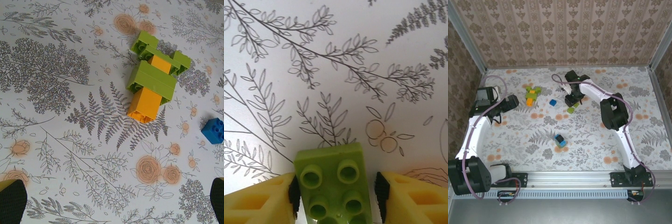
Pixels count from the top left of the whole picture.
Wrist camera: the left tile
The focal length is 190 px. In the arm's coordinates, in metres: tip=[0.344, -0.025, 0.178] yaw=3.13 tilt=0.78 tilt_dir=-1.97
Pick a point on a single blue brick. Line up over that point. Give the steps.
Single blue brick: at (215, 131)
Going straight down, the gripper lands at: (72, 175)
Gap right in the image: about 0.222 m
Gap up in the image: about 0.064 m
Image right, in the arm's axes = (cos(yaw), sin(yaw)) = (cos(3.13), sin(3.13)) = (-1.000, 0.012)
Image up, in the arm's axes = (-sin(yaw), cos(yaw)) = (-0.012, -1.000)
Move = gap right * image right + gap up * image up = 0.222 * (-1.000, 0.012) + 0.064 * (-0.012, -1.000) = (-0.223, -0.061) m
New position = tip + move = (0.344, -0.025) + (-0.223, -0.061) = (0.121, -0.086) m
Distance to move = sqrt((-0.223)^2 + (-0.061)^2) = 0.231 m
Lined up to begin with (within 0.02 m)? 0.231 >= 0.02, so no
